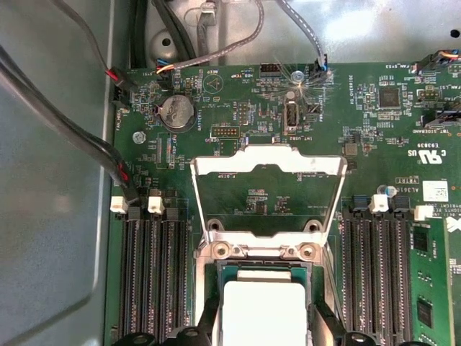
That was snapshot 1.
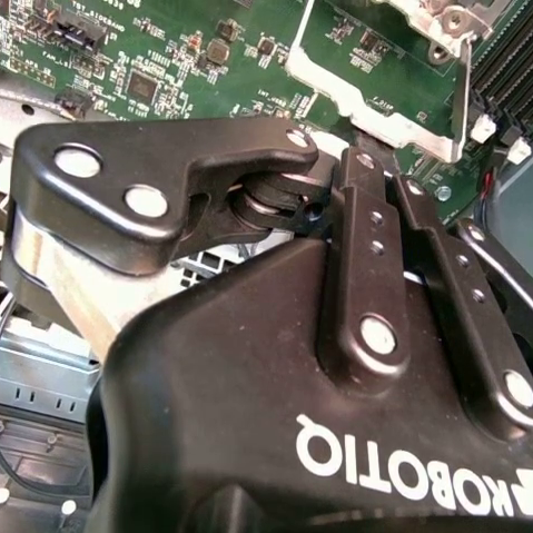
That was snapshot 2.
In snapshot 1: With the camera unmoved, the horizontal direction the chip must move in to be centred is left.
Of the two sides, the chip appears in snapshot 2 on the left.
